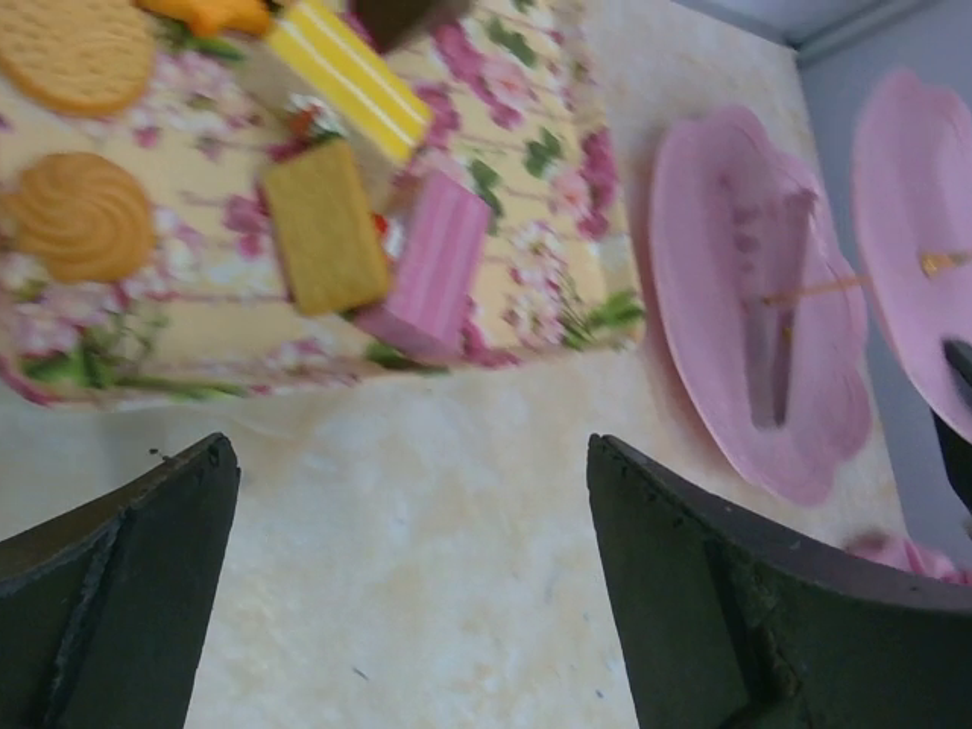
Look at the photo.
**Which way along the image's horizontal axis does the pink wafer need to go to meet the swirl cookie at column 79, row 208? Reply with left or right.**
left

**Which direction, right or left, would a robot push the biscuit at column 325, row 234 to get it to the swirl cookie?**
left

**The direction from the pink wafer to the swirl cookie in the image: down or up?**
up

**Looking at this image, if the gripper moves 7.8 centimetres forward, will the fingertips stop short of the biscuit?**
Yes.

